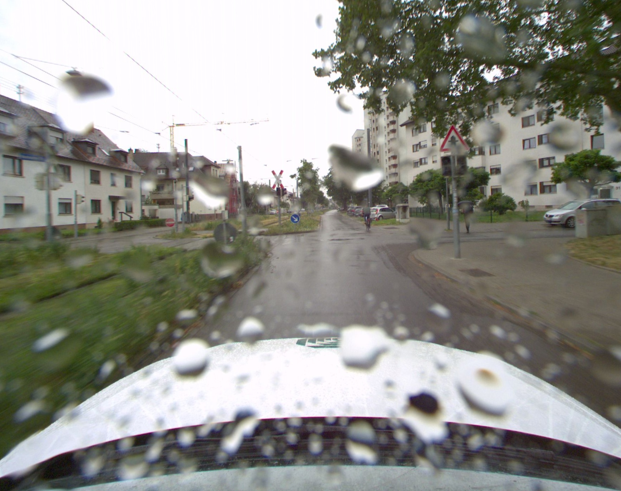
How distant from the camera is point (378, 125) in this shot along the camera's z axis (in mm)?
9506

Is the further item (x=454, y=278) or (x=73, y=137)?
(x=73, y=137)

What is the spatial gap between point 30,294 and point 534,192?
158ft

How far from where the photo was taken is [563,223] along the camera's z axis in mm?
20019

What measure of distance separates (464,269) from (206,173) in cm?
5501

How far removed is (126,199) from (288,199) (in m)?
23.2

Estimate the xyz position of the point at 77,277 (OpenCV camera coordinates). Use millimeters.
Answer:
(-5362, 680, 8234)

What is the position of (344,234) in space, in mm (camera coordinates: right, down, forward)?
(1951, -682, 19658)

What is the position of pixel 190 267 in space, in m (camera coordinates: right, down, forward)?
(-2.14, 0.37, 6.35)

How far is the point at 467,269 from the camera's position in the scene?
7906 mm

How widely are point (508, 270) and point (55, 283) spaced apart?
9781 millimetres

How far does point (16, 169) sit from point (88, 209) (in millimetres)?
7530

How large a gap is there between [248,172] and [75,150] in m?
19.5

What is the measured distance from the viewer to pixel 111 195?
3546 centimetres

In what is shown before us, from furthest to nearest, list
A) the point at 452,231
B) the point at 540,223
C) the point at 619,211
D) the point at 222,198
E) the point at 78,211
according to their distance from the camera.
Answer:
the point at 222,198 > the point at 78,211 > the point at 540,223 > the point at 452,231 > the point at 619,211

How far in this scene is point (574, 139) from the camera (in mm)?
35435

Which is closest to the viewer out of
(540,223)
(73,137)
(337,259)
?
(337,259)

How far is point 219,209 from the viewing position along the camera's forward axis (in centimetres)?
6130

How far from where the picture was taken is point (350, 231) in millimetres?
22271

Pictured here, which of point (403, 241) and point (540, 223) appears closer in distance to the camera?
point (403, 241)

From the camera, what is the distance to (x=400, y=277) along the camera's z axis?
7.63 meters

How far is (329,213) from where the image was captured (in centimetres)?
2224

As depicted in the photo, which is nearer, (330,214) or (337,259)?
(337,259)
